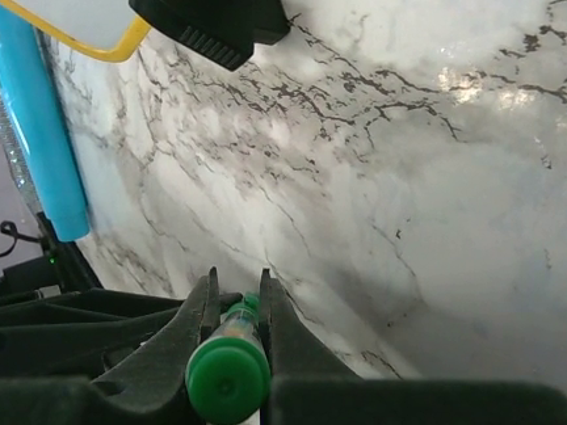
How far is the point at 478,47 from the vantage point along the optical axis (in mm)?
93

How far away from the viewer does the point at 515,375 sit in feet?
0.355

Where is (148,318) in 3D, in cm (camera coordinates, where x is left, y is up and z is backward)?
(4.6, -3.6, -17.2)

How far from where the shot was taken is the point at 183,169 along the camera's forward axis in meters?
0.220

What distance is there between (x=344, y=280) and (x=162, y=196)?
132 mm

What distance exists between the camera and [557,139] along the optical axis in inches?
3.40

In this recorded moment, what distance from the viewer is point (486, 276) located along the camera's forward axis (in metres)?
0.107

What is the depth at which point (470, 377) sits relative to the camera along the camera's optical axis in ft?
0.390

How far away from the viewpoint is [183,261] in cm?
25.6

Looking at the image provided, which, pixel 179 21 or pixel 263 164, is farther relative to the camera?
pixel 263 164

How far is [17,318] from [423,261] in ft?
0.483

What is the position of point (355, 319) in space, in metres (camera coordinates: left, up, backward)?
(-0.021, -0.031, -0.149)

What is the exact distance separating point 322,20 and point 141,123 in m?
0.143

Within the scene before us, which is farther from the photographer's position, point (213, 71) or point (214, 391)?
point (213, 71)

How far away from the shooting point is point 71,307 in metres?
0.189

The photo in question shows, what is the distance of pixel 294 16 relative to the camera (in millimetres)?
131

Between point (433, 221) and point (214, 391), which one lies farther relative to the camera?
point (433, 221)

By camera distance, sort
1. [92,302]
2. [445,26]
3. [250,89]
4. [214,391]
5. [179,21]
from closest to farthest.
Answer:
1. [214,391]
2. [445,26]
3. [179,21]
4. [250,89]
5. [92,302]

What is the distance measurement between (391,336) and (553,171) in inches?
2.58

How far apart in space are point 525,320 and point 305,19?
0.278ft

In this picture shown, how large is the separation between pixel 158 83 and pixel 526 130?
16.0 centimetres

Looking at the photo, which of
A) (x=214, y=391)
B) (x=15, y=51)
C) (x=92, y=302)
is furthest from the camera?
(x=15, y=51)

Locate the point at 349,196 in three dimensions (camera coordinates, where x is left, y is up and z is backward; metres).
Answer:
(-0.017, 0.004, -0.135)
